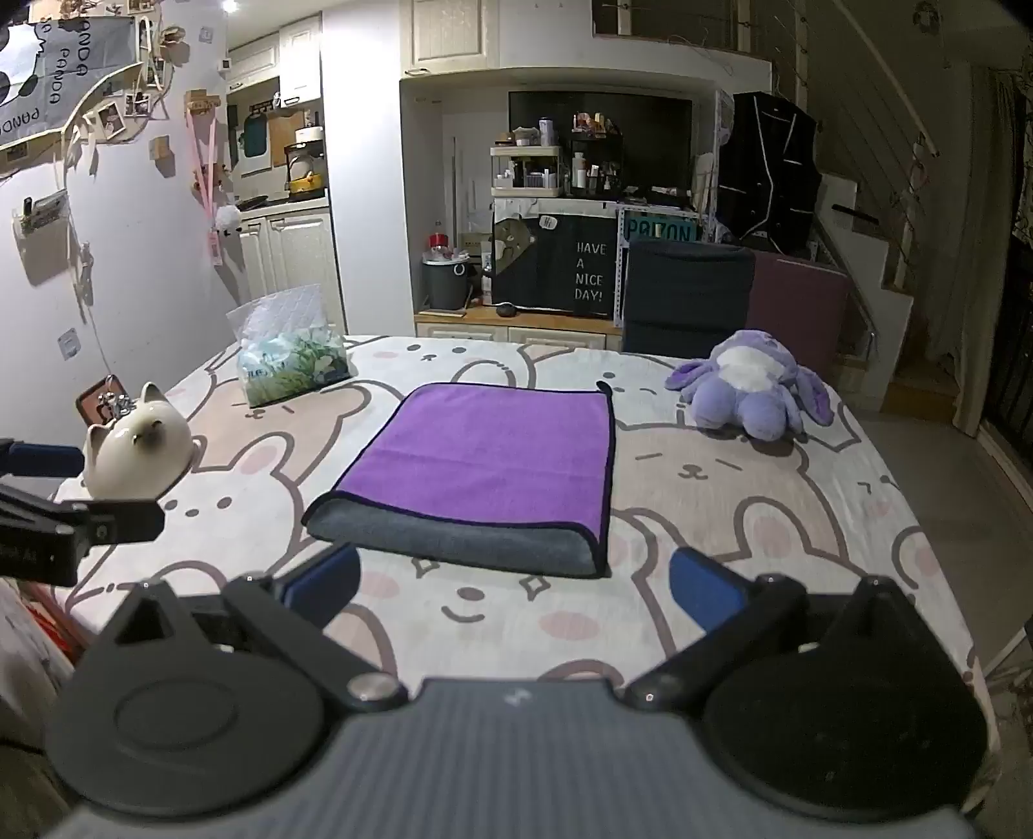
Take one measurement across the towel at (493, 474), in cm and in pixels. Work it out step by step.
Actual size ≈ 30.7 cm
Edge pixels: (348, 466), (612, 481)
Size in the image = √((612 − 348)² + (481 − 466)²) = 264 px
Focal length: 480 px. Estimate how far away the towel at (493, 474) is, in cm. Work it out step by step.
Distance = focal length × actual size ÷ size in the image = 480 × 30.7 ÷ 264 = 55.8 cm
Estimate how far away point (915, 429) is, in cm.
197.9
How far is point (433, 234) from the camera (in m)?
2.46
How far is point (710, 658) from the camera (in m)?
0.06
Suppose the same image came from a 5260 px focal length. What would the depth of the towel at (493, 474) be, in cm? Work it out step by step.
Distance = focal length × actual size ÷ size in the image = 5260 × 30.7 ÷ 264 = 611.7 cm
